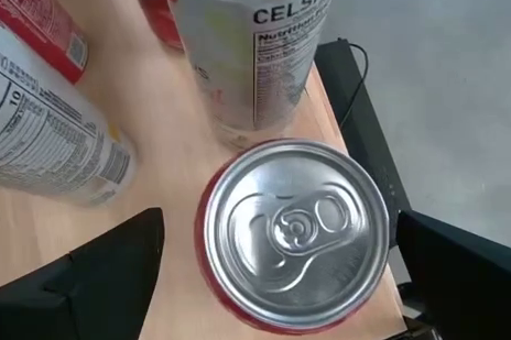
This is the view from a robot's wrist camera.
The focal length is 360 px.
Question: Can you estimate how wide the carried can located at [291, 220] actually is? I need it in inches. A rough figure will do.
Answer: Around 2 inches across.

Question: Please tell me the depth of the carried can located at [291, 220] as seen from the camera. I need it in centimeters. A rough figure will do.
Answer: The carried can located at [291, 220] sits about 11 centimeters away.

